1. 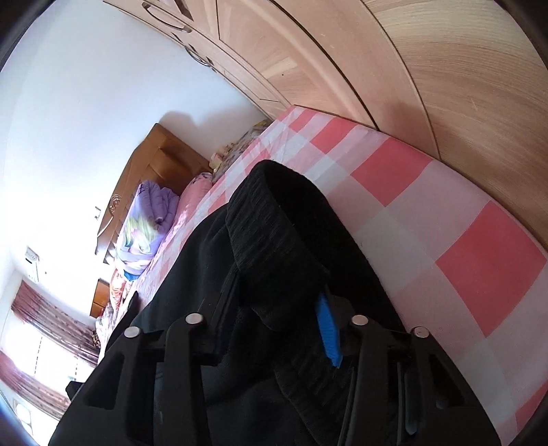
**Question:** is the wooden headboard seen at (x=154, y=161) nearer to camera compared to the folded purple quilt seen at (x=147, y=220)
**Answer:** No.

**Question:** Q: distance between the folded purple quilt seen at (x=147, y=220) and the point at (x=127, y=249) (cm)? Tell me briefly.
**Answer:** Around 32 cm, point to point.

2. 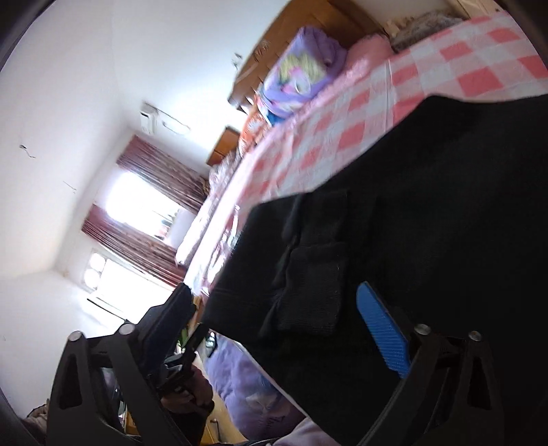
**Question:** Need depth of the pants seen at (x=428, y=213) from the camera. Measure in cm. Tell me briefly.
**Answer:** 13 cm or so.

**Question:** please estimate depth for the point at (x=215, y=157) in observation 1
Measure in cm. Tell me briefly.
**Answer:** I'd say 159 cm.

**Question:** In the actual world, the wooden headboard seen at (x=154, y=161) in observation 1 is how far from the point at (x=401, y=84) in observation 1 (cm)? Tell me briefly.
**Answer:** 176 cm

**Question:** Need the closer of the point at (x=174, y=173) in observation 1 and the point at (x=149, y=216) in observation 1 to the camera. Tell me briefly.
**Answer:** That's the point at (x=149, y=216) in observation 1.

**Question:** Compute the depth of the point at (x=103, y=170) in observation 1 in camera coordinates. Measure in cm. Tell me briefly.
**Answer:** I'd say 145 cm.

